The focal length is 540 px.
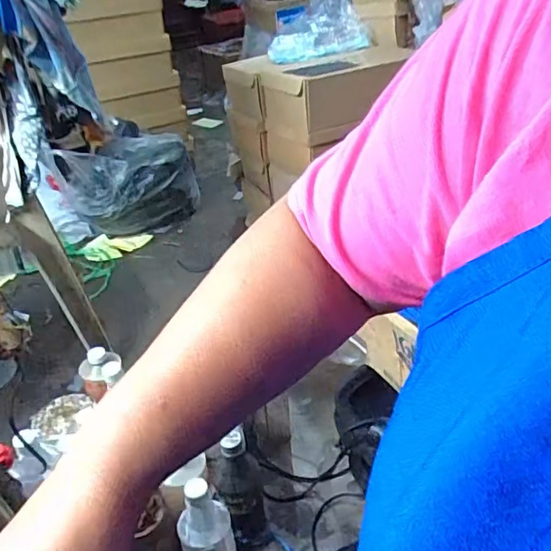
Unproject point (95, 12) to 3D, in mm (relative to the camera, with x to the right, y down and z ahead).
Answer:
(-525, -767, 1530)

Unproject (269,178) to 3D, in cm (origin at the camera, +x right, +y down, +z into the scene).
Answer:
(-1.3, -22.6, 123.7)

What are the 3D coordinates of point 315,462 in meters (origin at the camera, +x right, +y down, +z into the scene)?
(0.065, 0.310, 0.898)

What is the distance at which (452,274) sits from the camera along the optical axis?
20.8cm

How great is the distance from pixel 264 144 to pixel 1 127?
1.657 feet

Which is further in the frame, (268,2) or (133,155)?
(268,2)

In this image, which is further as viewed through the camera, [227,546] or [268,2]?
[268,2]

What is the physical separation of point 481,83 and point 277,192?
3.446 feet

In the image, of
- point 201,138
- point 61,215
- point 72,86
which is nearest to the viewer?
point 72,86

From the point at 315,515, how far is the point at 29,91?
78.1 cm

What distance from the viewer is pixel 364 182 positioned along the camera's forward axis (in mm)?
267

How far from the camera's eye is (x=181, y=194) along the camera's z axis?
64.61 inches

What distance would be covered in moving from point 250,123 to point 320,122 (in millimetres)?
273

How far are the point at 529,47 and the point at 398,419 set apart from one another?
148 millimetres

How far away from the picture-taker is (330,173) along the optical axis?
0.307 metres

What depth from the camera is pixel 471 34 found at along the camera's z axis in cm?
20.8

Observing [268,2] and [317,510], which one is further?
[268,2]

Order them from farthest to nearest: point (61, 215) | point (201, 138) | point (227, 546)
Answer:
point (201, 138), point (61, 215), point (227, 546)

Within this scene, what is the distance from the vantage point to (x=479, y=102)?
20.3cm

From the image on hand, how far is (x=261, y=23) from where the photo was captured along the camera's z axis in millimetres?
2039

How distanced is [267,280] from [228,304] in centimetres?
2.6

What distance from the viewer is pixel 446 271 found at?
209 mm

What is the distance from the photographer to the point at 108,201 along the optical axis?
1.510 meters
